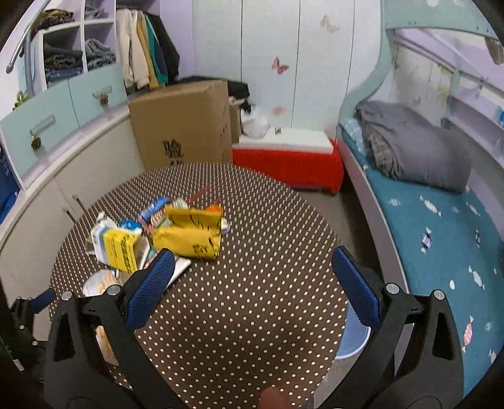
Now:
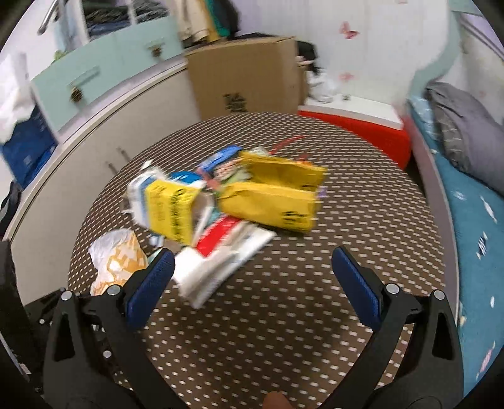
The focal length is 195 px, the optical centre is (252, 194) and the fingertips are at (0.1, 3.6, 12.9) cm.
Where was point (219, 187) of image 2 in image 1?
[153, 231]
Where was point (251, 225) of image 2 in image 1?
[176, 257]
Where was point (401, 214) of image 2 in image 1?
[301, 236]
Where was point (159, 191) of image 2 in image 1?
[113, 236]
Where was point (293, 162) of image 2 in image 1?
[199, 211]
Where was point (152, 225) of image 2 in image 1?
[110, 262]
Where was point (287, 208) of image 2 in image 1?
[195, 243]
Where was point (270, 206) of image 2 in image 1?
[184, 243]
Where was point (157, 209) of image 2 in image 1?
[112, 250]
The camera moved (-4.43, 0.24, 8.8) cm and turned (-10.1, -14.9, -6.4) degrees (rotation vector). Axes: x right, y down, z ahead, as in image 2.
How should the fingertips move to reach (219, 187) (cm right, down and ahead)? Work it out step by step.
Match in image 1: (153, 231)
Lens distortion: too large to triangulate
Depth by eye ≈ 24.9 cm
Right of the camera = (x − centre x) × depth ÷ focal length = (219 − 252) × 24.9 ÷ 195 = -4.2 cm
Down from the camera = (y − centre y) × depth ÷ focal length = (187 − 194) × 24.9 ÷ 195 = -0.9 cm
From the fingertips = (right, down, depth) − fingertips = (-4.2, -0.9, 24.9) − (0.1, 3.6, 12.9) = (-4.3, -4.5, 12.0) cm
If I closed now, would that point be between the fingertips? no
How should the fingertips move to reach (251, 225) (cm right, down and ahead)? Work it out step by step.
Match in image 1: (176, 257)
Lens distortion: too large to triangulate
Depth by eye ≈ 19.6 cm
Right of the camera = (x − centre x) × depth ÷ focal length = (251 − 252) × 19.6 ÷ 195 = -0.1 cm
Down from the camera = (y − centre y) × depth ÷ focal length = (225 − 194) × 19.6 ÷ 195 = 3.1 cm
From the fingertips = (right, down, depth) − fingertips = (-0.1, 3.1, 19.6) − (0.1, 3.6, 12.9) = (-0.2, -0.5, 6.7) cm
If I closed now, would that point be between the fingertips? no
